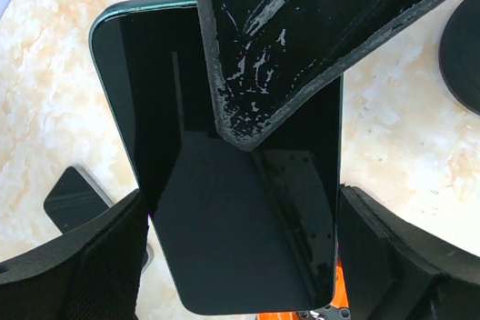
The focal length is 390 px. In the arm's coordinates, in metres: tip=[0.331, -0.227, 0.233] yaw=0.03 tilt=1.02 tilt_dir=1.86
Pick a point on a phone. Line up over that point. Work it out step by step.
Phone: at (240, 204)
Where the gripper would land: (248, 196)
Gap right in the image ≈ 0.000 m
Gap up in the image ≈ -0.003 m
Image right, in the arm's axes = (cos(yaw), sin(yaw)) = (cos(0.03), sin(0.03)) = (1.000, 0.030)
Image up, in the arm's axes = (-sin(yaw), cos(yaw)) = (-0.030, 1.000)
Move = gap right × image right + gap up × image up = 0.000 × (1.000, 0.030) + (-0.003) × (-0.030, 1.000) = (0.000, -0.003) m
Target = tip + move = (0.331, -0.227) + (0.000, -0.003) = (0.331, -0.230) m
Distance to move = √(0.000² + (-0.003)²) = 0.003 m
Lined up before moving (within 0.02 m)? 0.003 < 0.02, so yes
